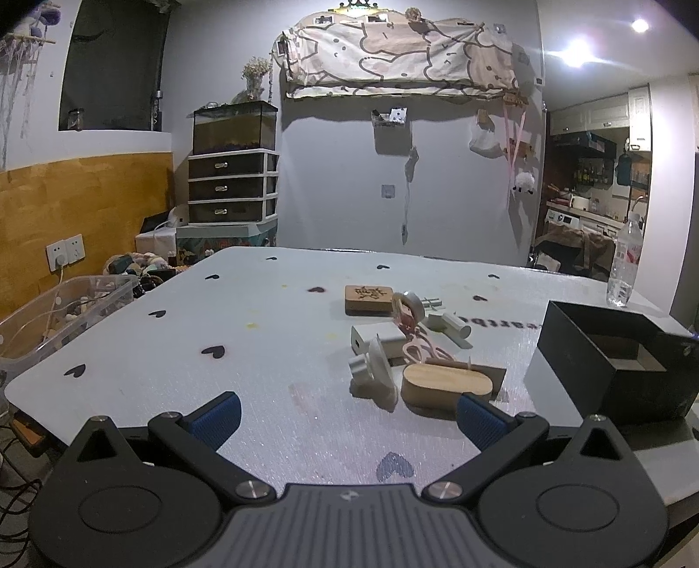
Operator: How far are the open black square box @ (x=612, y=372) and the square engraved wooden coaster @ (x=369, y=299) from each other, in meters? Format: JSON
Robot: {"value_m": 0.332}
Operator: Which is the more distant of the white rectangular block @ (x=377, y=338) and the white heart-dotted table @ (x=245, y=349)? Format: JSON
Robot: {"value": "white heart-dotted table"}
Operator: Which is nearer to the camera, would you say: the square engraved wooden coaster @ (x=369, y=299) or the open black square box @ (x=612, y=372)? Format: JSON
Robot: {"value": "open black square box"}
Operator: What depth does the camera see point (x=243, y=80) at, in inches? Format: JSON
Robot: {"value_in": 43.1}
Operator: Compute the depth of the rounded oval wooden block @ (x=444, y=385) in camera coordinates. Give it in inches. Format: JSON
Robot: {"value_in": 11.2}
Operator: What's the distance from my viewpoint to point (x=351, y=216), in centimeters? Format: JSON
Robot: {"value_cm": 133.2}
